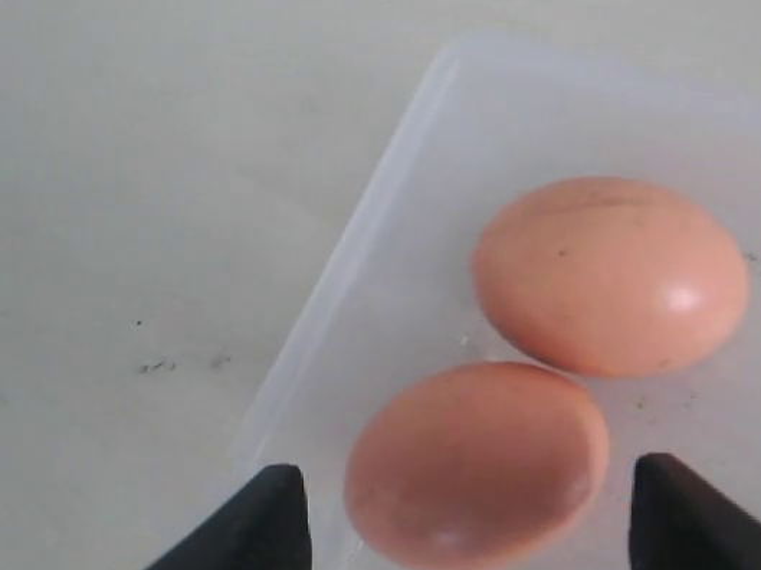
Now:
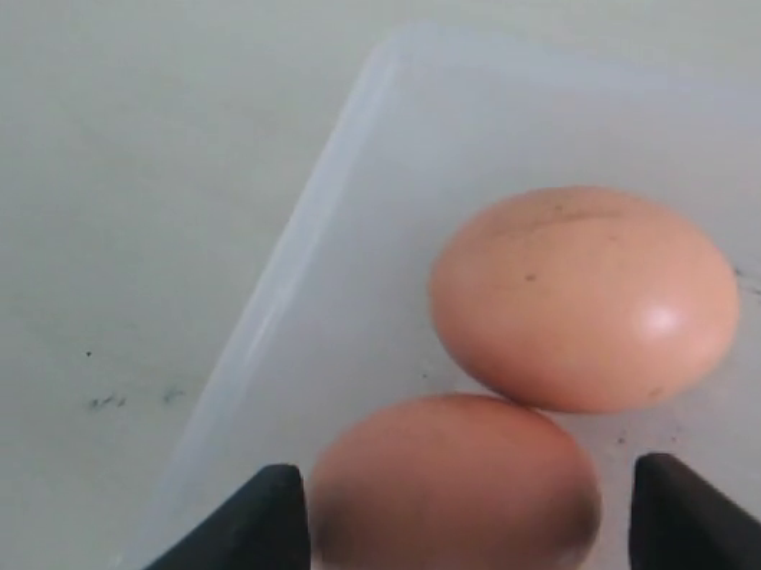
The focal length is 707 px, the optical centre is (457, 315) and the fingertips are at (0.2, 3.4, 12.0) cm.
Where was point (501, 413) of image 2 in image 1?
[529, 378]
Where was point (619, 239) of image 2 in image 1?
[644, 224]
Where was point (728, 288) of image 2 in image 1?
[740, 272]
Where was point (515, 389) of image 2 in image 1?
[545, 354]
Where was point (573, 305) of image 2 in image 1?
[600, 281]
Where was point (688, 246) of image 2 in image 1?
[705, 233]
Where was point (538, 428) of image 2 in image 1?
[563, 390]
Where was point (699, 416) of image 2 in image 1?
[710, 385]
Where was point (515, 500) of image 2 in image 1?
[538, 456]
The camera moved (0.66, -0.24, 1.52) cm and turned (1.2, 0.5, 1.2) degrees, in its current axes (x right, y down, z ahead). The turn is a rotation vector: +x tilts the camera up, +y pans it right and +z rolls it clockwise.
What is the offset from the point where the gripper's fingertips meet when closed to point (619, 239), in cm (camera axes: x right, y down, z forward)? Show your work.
In image 1: (644, 224)
Lens distortion: small
Corrected for the turn = (644, 224) rotated by (-1.2, -0.5, -1.2) degrees = (635, 235)
Shift in x = 635 - 619 = 16 px
Pixels from centre = 635 - 457 = 178 px
Depth = (focal length × move right - pixels from centre × move ahead) / shift = (707 × 0.66 - 178 × 1.52) / 16 = (466.62 - 270.56) / 16 = 196.06 / 16 = 12.3 cm
Right of the camera = (x - centre x) × depth / focal length = (619 - 457) × 12.3 / 707 = 2.8 cm
Down from the camera = (y - centre y) × depth / focal length = (239 - 315) × 12.3 / 707 = -1.3 cm
Offset = (right, down, depth) - fingertips = (2.8, -1.3, 12.3) - (0.2, 3.4, 12.0) = (2.6, -4.7, 0.3) cm
Between the fingers? no
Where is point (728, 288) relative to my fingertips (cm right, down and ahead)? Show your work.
In image 1: (740, 272)
Lens distortion: small, but the shift is too small to rely on once the turn is undone
Estimated depth ≈ 12.5 cm
Right of the camera = (x - centre x) × depth / focal length = (728 - 457) × 12.5 / 707 = 4.8 cm
Down from the camera = (y - centre y) × depth / focal length = (288 - 315) × 12.5 / 707 = -0.5 cm
Offset = (right, down, depth) - fingertips = (4.8, -0.5, 12.5) - (0.2, 3.4, 12.0) = (4.6, -3.9, 0.5) cm
Between the fingers? no
